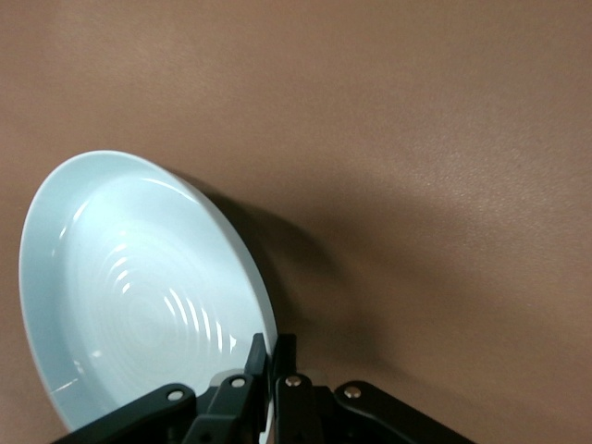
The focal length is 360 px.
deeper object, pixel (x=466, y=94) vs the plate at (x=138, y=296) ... the plate at (x=138, y=296)
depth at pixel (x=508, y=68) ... 16.0 centimetres
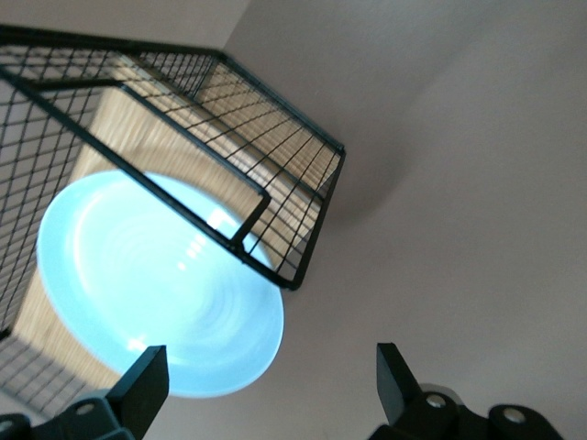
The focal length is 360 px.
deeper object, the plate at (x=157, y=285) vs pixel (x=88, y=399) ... the plate at (x=157, y=285)
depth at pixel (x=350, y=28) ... 31.6 centimetres
